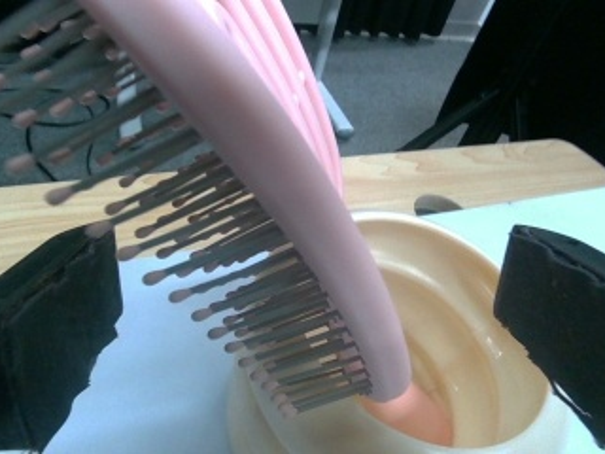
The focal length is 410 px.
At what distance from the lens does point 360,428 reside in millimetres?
105

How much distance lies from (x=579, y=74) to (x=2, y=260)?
1.279 meters

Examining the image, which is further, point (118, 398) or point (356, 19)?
point (356, 19)

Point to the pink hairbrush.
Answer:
[286, 190]

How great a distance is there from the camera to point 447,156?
0.422 meters

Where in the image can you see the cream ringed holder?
[475,377]

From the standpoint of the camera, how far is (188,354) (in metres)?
0.202

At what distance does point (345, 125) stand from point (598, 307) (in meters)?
1.535

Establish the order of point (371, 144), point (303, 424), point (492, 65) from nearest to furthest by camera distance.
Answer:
point (303, 424)
point (492, 65)
point (371, 144)

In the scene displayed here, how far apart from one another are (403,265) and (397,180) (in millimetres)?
229

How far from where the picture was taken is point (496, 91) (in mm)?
1255

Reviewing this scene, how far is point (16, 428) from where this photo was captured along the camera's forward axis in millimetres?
57

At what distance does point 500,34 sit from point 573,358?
1.313 meters

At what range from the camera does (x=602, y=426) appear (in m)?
0.074

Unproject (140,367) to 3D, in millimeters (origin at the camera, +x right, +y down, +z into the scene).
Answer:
(-78, 68, 192)

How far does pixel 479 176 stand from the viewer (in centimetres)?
40.9

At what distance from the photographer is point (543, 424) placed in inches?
4.60

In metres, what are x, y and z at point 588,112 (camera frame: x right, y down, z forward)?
(0.720, -0.289, 1.088)

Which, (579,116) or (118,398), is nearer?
(118,398)
